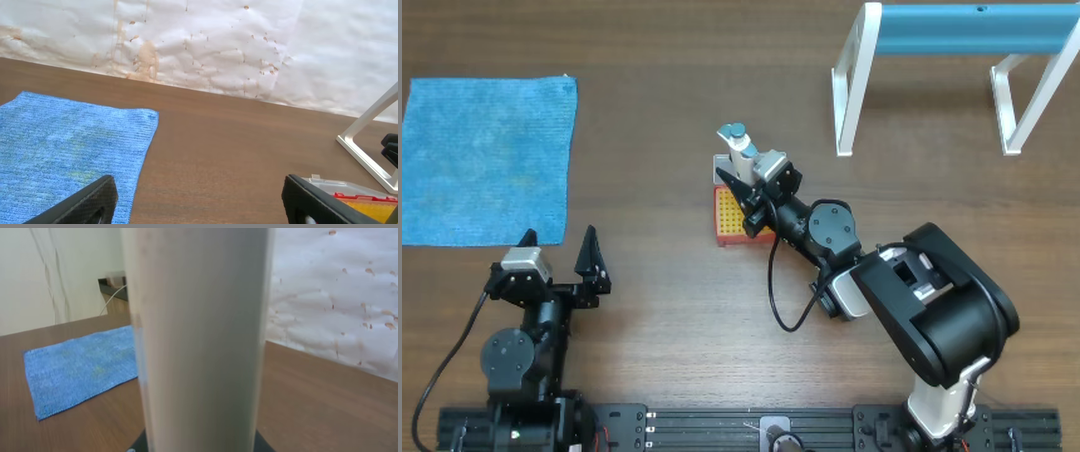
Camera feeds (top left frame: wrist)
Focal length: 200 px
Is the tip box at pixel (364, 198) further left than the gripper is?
nope
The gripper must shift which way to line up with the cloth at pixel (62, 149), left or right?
left
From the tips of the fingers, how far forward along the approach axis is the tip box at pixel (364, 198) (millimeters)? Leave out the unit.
141
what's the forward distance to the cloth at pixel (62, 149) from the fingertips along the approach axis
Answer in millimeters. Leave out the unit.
166
